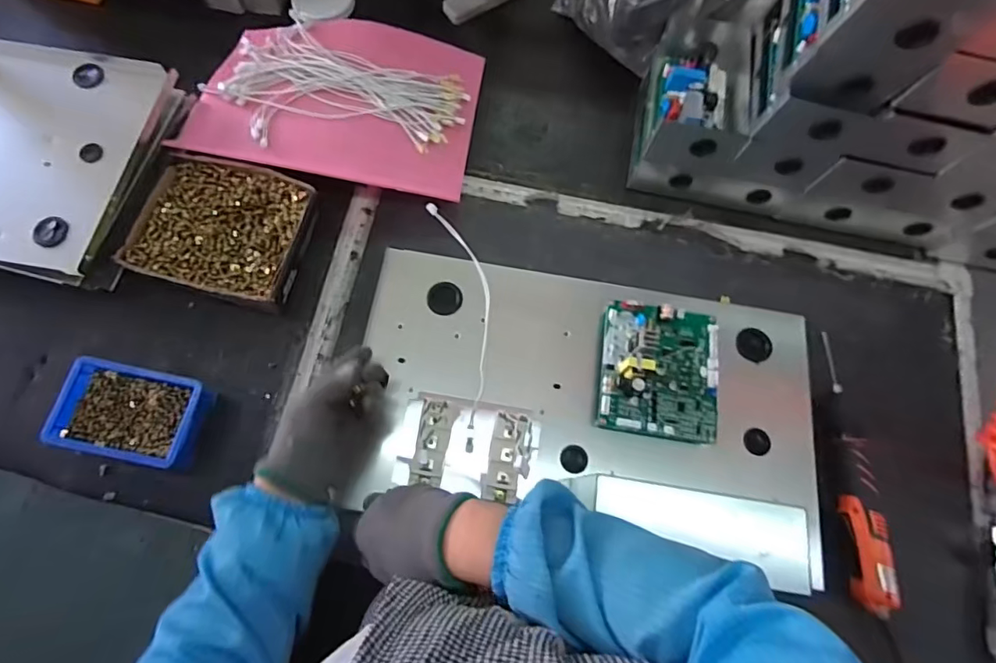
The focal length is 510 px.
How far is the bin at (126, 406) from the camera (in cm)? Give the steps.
Edges: (57, 397), (199, 429)
Actual size ≈ 16.9 cm
Size in the image = √((199 - 57)² + (429 - 397)²) = 146 px
Distance from the camera = focal length · actual size / size in the image = 510 · 16.9 / 146 = 59.0 cm
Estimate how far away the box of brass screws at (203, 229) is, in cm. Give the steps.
Edges: (145, 200), (304, 246)
Actual size ≈ 21.2 cm
Size in the image = √((304 - 145)² + (246 - 200)²) = 166 px
Distance from the camera = focal length · actual size / size in the image = 510 · 21.2 / 166 = 65.1 cm
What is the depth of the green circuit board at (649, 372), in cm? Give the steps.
Edges: (665, 303), (666, 439)
Actual size ≈ 15.0 cm
Size in the image = √((666 - 665)² + (439 - 303)²) = 136 px
Distance from the camera = focal length · actual size / size in the image = 510 · 15.0 / 136 = 56.2 cm
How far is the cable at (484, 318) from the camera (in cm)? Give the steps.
Edges: (431, 203), (478, 407)
Actual size ≈ 25.4 cm
Size in the image = √((478 - 431)² + (407 - 203)²) = 209 px
Distance from the camera = focal length · actual size / size in the image = 510 · 25.4 / 209 = 62.0 cm
